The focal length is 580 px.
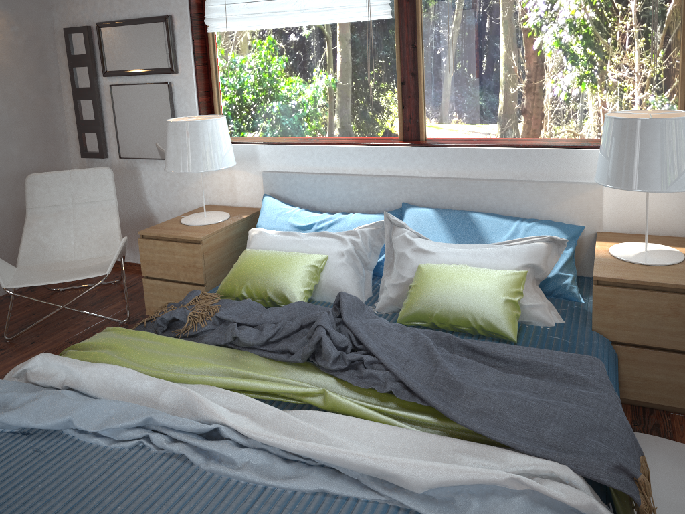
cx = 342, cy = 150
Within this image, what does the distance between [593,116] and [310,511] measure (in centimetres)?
220

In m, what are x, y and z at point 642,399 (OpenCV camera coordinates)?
(1.14, 0.95, 2.23)

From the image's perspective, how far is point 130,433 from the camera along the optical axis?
67.0 inches

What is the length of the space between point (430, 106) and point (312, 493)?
211cm

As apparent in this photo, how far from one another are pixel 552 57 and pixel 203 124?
1842mm

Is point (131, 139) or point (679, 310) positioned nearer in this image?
point (679, 310)

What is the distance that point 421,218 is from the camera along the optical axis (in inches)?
116

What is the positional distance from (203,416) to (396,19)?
2199 millimetres

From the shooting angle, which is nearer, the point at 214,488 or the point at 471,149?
the point at 214,488

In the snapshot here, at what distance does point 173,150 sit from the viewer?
317 centimetres

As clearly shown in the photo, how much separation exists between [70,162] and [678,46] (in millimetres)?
3874

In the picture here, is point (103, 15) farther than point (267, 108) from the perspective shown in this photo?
Yes

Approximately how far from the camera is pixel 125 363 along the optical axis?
2007 mm

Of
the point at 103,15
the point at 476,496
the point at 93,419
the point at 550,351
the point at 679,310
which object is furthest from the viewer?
the point at 103,15

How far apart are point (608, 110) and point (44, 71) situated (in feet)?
11.7

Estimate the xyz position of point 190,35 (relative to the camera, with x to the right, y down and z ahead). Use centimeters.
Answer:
(-94, -71, 362)

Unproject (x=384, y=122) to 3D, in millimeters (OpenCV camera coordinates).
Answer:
(237, -164, 3313)

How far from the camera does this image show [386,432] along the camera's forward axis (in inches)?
63.7

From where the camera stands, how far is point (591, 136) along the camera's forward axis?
2.87 metres

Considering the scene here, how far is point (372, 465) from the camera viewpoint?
144cm

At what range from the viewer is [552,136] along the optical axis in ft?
9.67

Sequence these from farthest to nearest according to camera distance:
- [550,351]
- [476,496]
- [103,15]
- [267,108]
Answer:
1. [103,15]
2. [267,108]
3. [550,351]
4. [476,496]

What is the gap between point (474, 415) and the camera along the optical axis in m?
1.57
